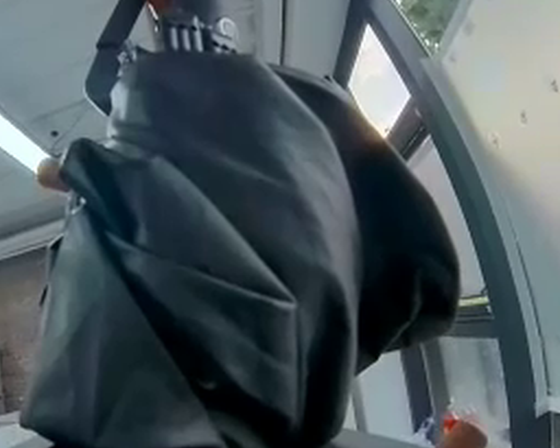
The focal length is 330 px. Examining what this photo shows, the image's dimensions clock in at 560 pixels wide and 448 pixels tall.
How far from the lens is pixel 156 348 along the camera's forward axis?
0.070m

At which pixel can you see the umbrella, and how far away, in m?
(224, 254), 0.076 m

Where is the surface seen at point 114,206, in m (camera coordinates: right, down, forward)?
(-0.041, -0.005, 0.076)

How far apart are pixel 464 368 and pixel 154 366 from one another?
1.822 meters

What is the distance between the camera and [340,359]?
8.4 cm

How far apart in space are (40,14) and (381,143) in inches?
73.24

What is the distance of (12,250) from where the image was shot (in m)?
2.491

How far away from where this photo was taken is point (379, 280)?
10.0 centimetres

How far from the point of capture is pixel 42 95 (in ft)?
5.347

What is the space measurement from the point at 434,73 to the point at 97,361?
1465mm

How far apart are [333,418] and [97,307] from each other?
0.069 metres

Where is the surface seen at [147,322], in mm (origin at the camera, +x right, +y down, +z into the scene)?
(-30, 23, 71)

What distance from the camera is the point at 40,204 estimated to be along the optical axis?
2564mm

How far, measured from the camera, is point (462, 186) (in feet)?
3.762

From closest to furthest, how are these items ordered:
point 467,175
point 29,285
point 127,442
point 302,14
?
point 127,442
point 467,175
point 302,14
point 29,285

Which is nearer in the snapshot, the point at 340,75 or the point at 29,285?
the point at 340,75

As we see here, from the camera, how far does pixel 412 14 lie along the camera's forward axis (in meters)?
1.287

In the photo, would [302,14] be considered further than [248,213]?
Yes
